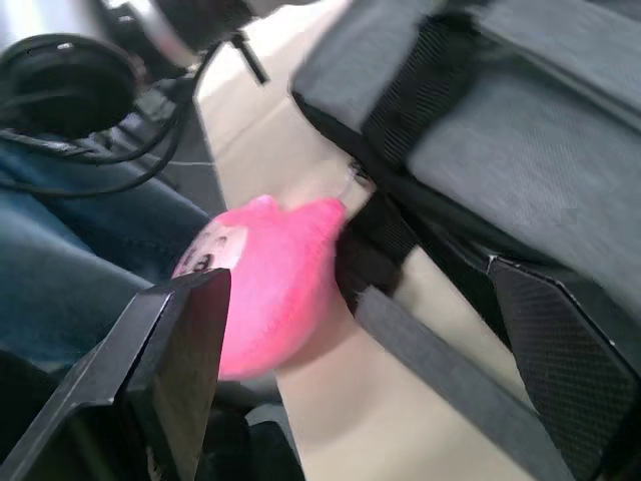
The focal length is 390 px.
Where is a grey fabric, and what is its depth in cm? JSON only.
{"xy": [508, 423], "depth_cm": 13.5}
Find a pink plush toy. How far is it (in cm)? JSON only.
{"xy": [278, 253], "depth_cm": 17.0}
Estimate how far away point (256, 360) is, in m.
0.166
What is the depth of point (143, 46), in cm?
22.4
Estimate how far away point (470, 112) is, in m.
0.156
